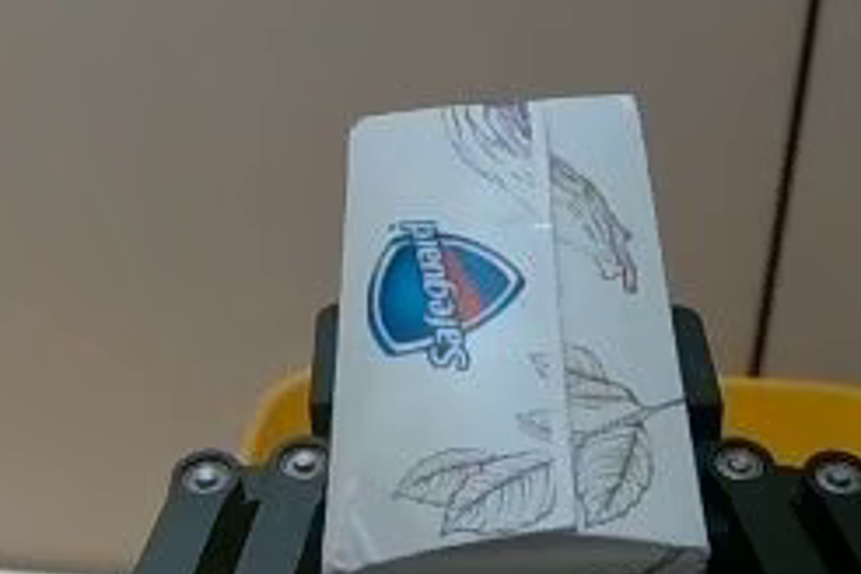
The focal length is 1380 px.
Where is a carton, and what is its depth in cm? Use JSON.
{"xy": [512, 460], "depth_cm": 12.5}
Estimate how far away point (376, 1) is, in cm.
40.9
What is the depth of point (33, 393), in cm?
46.0
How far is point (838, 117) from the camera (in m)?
0.42
